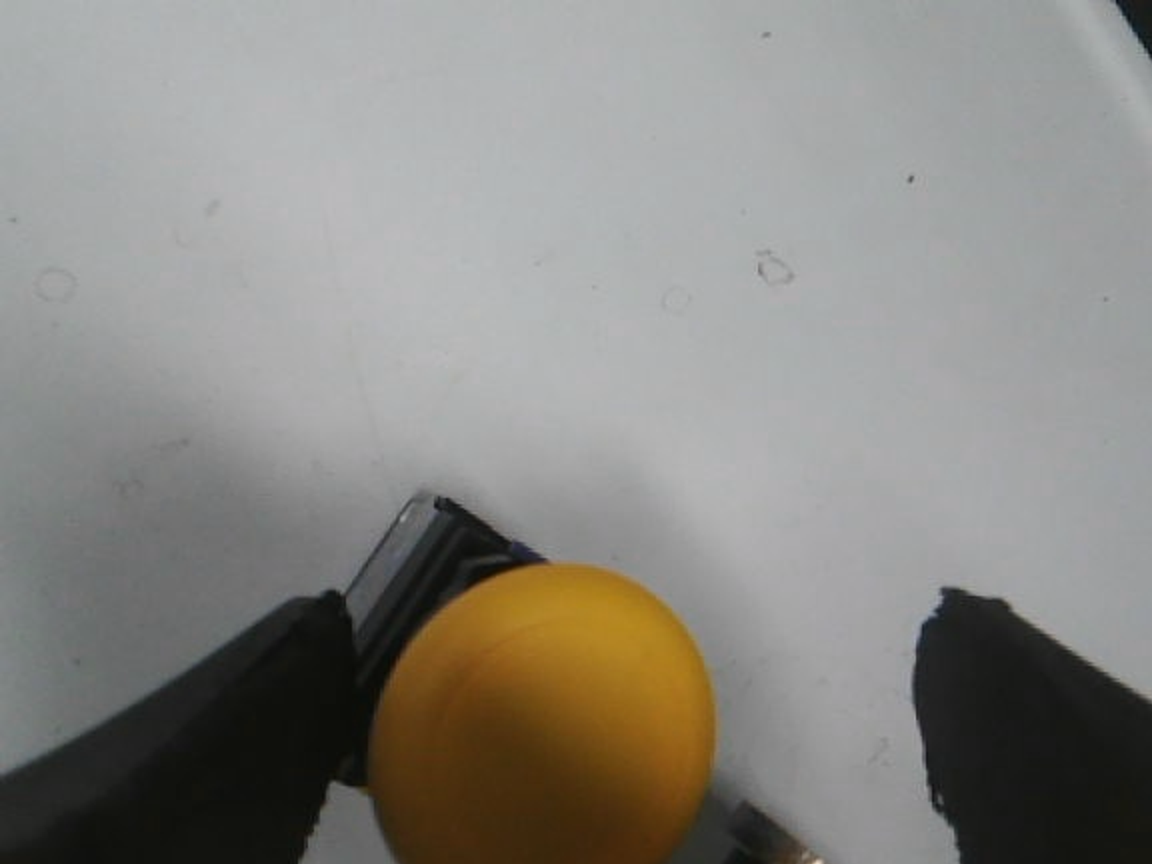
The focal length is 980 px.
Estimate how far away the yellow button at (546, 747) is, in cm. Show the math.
Actual size ≈ 3.7 cm
Edges: (394, 671), (690, 819)
Size in pixels = √((690 - 394)² + (819 - 671)²) = 331 px
Distance from the camera = focal length × actual size / size in pixels = 980 × 3.7 / 331 = 11.0 cm
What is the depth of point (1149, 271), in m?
0.248
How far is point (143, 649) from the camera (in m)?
0.158
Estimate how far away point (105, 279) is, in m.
0.155
